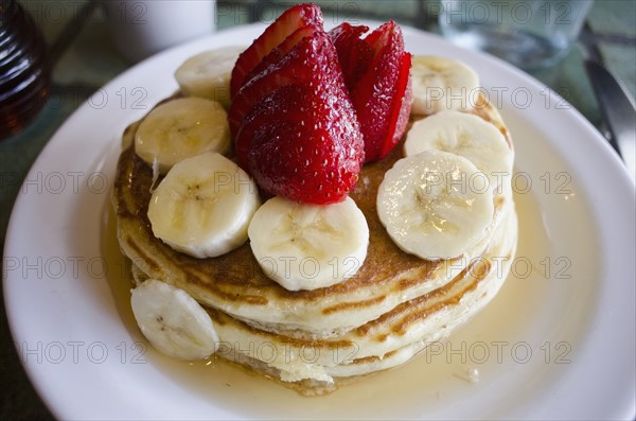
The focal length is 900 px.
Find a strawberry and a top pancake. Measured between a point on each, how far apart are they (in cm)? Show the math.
Strawberry: pixel (305, 129), depth ~ 24.5 cm
Top pancake: pixel (265, 294), depth ~ 24.9 cm
Offset in the image plane ~ 4.7 cm
Depth offset = 24.9 - 24.5 = 0.4 cm
Distance = sqrt(offset in the image plane**2 + depth offset**2) = sqrt(4.7**2 + 0.4**2) = 4.7 cm
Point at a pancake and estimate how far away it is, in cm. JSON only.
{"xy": [325, 313], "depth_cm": 24.7}
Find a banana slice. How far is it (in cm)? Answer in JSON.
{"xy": [308, 242], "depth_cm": 24.8}
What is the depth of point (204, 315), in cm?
25.7
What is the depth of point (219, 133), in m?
0.28
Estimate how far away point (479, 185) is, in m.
0.26
